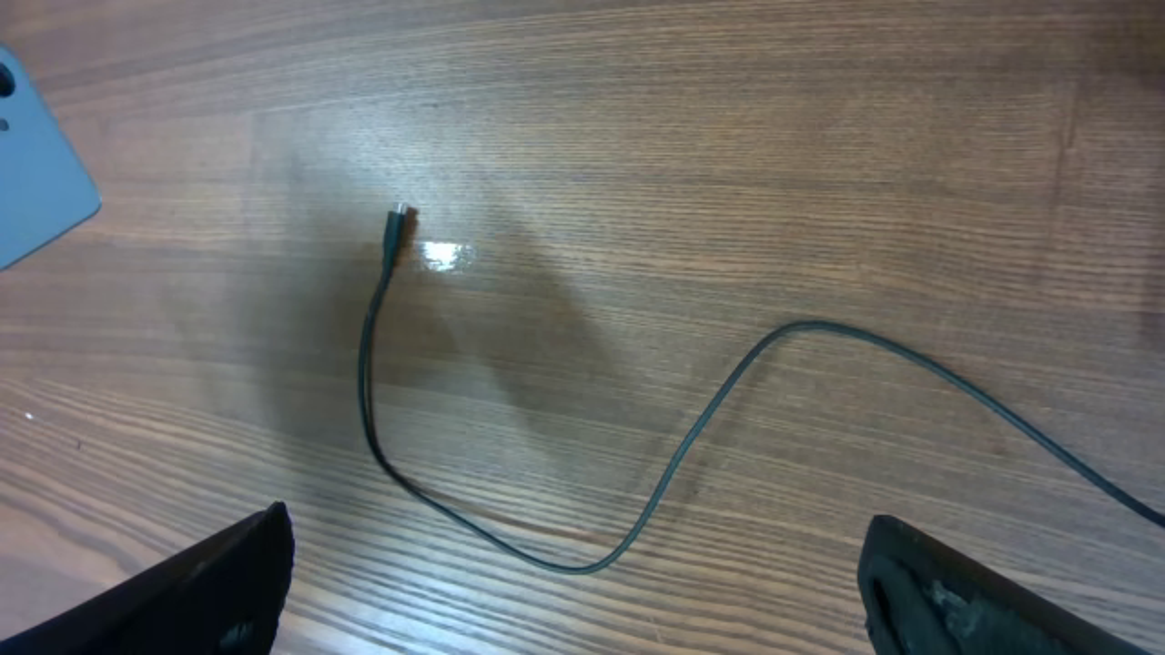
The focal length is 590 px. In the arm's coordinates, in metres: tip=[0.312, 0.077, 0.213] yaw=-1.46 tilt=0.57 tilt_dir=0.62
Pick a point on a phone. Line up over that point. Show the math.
Phone: pixel (50, 199)
Spot straight below the gripper: (706, 421)
Offset right in the image ≈ -0.239 m
Offset up in the image ≈ 0.092 m
Image right, in the arm's axes = (cos(yaw), sin(yaw)) = (cos(-1.46), sin(-1.46)) = (0.111, -0.994)
Image up, in the arm's axes = (-sin(yaw), cos(yaw)) = (0.994, 0.111)
Move = offset right × image right + offset up × image up = -0.239 × (0.111, -0.994) + 0.092 × (0.994, 0.111) = (0.065, 0.248) m
New position = tip + move = (0.312, 0.077) + (0.065, 0.248) = (0.377, 0.325) m
Length of the move = √(0.065² + 0.248²) = 0.256 m
Already lined up (within 0.02 m)? 0.256 ≥ 0.02, so no
